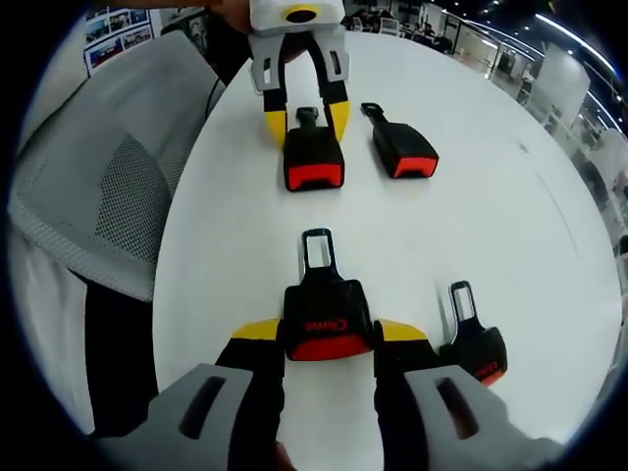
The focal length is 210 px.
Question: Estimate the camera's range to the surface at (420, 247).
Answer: 159 millimeters

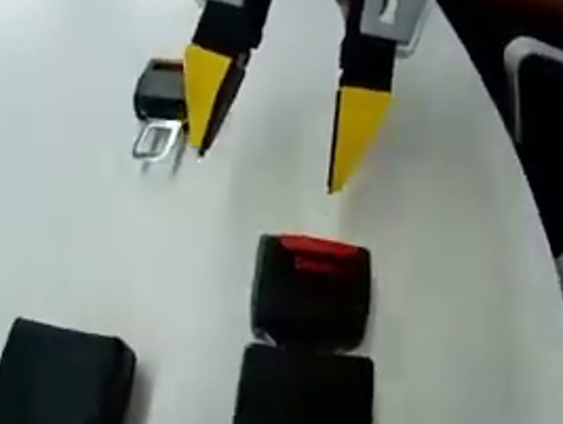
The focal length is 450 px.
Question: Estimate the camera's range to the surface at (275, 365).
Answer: 152 millimeters

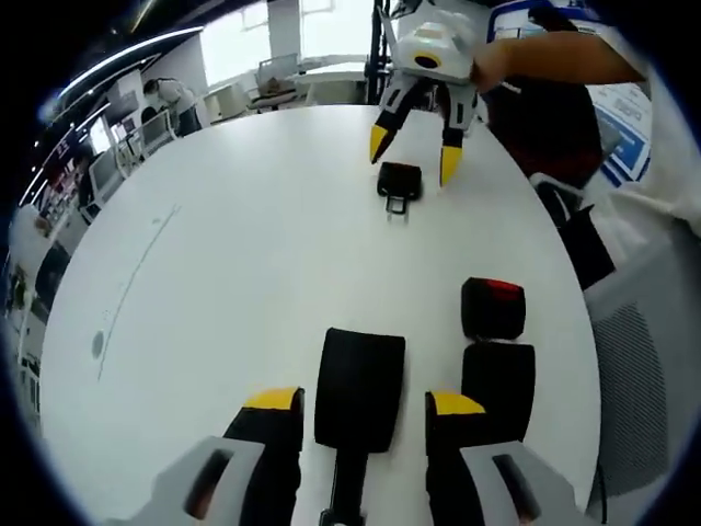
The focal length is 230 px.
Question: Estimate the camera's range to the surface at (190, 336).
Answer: 166 millimeters

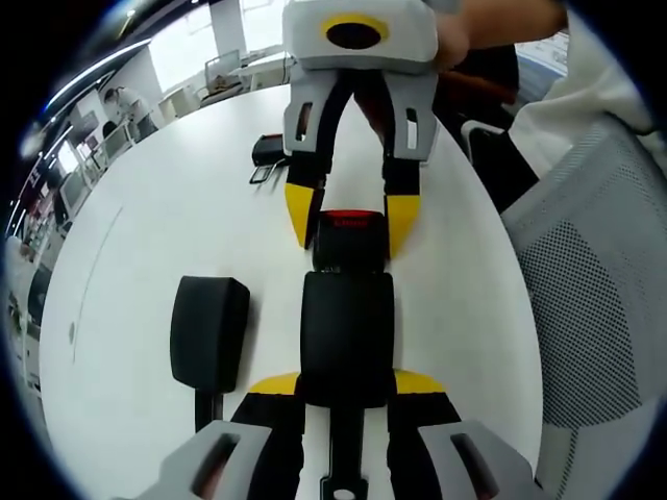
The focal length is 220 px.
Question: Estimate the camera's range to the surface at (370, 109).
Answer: 133 millimeters

